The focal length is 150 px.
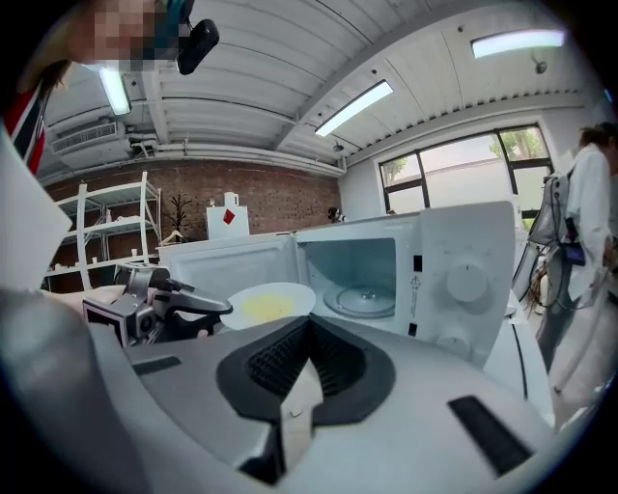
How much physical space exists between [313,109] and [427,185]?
2344 mm

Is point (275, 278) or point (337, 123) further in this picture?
point (337, 123)

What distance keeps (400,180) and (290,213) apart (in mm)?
2361

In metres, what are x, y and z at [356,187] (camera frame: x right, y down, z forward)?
(1.104, -1.328, 3.175)

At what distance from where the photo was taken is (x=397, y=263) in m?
0.183

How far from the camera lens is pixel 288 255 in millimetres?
392

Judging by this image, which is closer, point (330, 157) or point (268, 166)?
point (268, 166)

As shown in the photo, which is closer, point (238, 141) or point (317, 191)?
point (238, 141)

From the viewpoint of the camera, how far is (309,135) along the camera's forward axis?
2.213 meters

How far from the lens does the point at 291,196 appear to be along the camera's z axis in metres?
2.814

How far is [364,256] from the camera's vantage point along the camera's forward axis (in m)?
0.502

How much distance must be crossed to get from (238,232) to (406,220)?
184.4 cm

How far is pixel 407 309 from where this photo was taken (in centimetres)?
17.1

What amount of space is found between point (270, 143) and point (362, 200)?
88.42 inches

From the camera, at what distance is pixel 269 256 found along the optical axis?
1.212 feet

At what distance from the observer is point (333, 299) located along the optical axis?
0.376m

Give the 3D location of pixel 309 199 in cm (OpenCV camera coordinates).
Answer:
(0.2, -98.0, 306.0)

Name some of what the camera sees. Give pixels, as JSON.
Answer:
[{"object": "plate", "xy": [267, 302]}]
